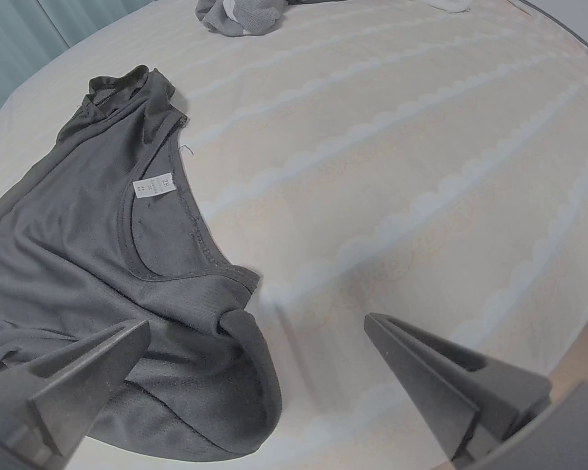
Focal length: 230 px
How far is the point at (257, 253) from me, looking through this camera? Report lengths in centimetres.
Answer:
14
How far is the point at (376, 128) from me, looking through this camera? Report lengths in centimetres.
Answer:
18
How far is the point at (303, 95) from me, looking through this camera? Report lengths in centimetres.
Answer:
20
